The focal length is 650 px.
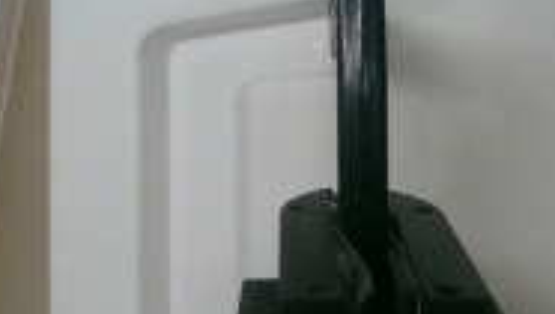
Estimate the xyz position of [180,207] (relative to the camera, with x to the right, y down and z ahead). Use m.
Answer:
(-0.032, 0.017, 0.215)

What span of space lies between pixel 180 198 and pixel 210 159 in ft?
0.055

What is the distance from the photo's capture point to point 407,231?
97 millimetres

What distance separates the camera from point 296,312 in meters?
0.079

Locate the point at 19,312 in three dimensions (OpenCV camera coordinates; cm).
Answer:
(-10.1, 6.1, 25.3)

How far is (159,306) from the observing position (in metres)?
0.210

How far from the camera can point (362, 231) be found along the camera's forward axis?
0.309 feet

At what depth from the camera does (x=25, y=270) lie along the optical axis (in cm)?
25.6

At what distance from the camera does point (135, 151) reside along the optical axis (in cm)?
21.6

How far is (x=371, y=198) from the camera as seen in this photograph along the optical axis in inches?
3.70

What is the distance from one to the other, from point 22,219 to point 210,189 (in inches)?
3.58

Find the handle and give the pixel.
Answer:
(359,73)

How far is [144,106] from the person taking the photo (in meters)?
0.219
